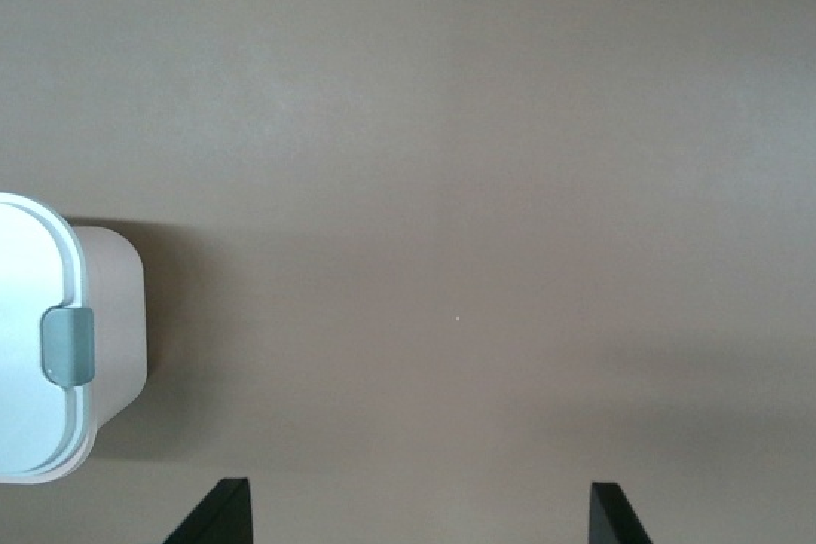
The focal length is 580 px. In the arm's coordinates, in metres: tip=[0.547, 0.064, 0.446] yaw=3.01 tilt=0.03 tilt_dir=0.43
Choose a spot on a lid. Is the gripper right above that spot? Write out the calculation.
Lid: pixel (39, 318)
Where the gripper would land: (462, 287)
Offset right in the image ≈ -0.339 m
Offset up in the image ≈ 0.000 m
Image right, in the arm's axes = (cos(yaw), sin(yaw)) = (cos(3.01), sin(3.01)) = (-0.991, 0.131)
Image up, in the arm's axes = (-sin(yaw), cos(yaw)) = (-0.131, -0.991)
Move = offset right × image right + offset up × image up = -0.339 × (-0.991, 0.131) + 0.000 × (-0.131, -0.991) = (0.336, -0.044) m
New position = tip + move = (0.547, 0.064) + (0.336, -0.044) = (0.883, 0.020) m
Length of the move = √(0.336² + (-0.044)²) = 0.339 m
Lined up (within 0.02 m)? 0.339 ≥ 0.02, so no
